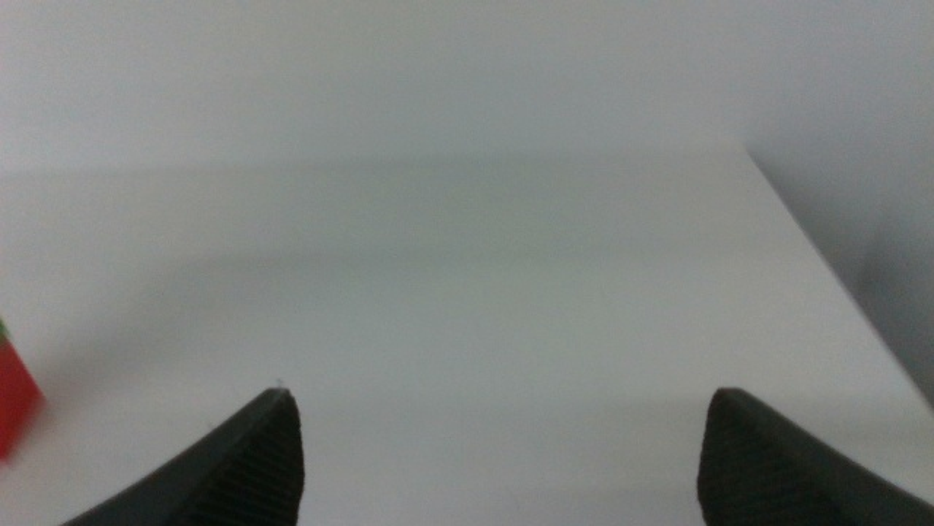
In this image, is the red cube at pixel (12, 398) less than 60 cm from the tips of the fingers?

Yep.

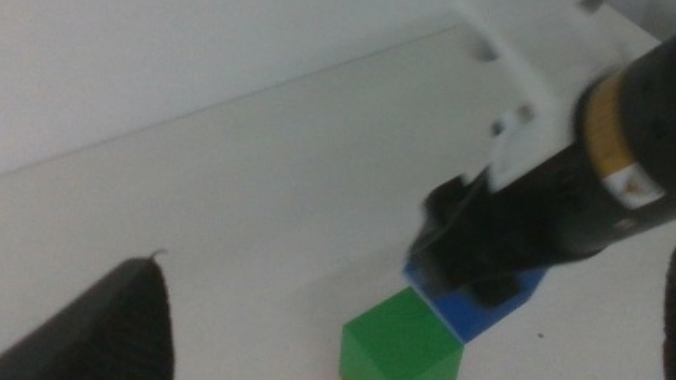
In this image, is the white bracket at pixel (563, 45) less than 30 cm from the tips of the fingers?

Yep.

